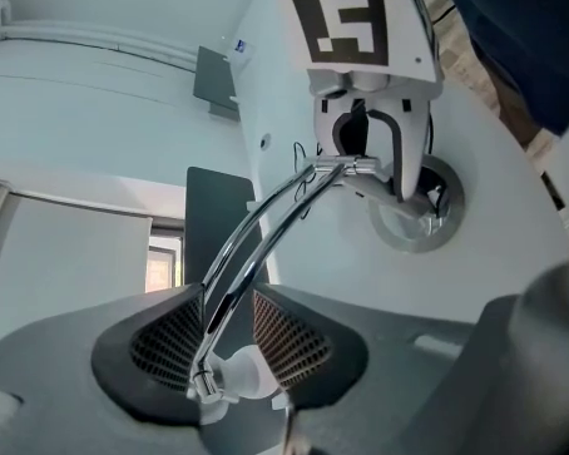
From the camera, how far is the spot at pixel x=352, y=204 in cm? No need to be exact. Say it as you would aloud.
Thirty-nine centimetres
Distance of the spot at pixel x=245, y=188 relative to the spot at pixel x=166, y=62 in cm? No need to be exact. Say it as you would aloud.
One hundred thirteen centimetres
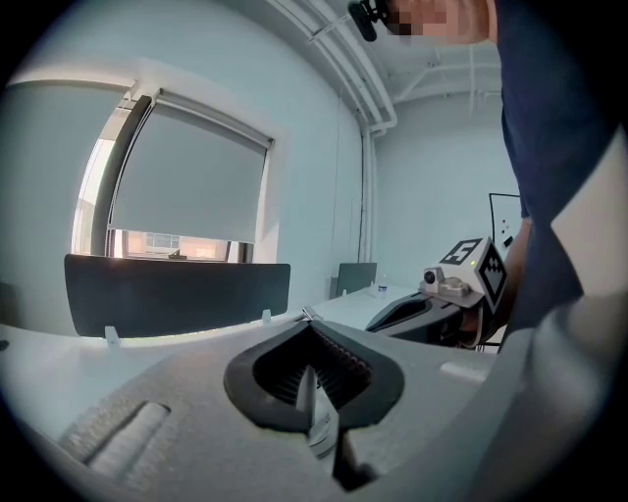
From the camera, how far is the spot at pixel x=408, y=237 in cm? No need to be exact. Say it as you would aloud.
One hundred forty centimetres
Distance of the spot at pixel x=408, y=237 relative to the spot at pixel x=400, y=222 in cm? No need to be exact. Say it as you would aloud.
Nineteen centimetres
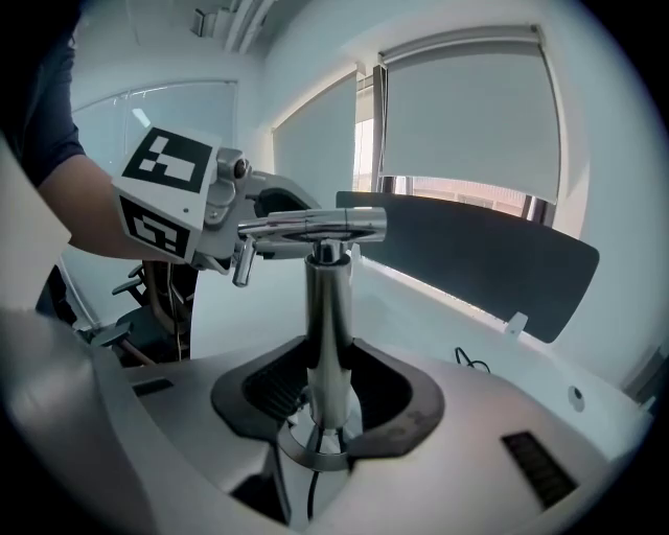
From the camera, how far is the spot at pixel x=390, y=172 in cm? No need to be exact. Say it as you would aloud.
Sixty-five centimetres
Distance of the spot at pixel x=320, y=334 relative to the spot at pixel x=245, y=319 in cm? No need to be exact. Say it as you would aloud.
Thirty-three centimetres
